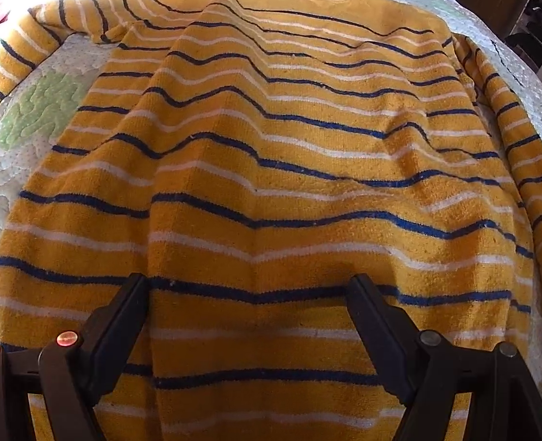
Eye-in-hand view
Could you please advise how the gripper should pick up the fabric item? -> Pinch a raised fold gently, then lift slowly.
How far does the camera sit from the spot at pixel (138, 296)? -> About 9.9 cm
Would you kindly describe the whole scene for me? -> A mustard-yellow garment with navy and pale stripes is spread out on a light, patterned surface, with its sleeves out to the sides. Two dark gripper fingers reach in from the bottom of the view. The fabric has some soft folds and wrinkles.
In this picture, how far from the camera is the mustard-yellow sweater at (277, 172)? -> About 16.4 cm
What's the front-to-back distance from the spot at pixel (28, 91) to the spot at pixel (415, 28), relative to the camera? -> About 8.7 cm
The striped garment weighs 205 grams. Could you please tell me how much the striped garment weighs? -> 205 grams.
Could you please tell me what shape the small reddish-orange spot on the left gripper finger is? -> Round.
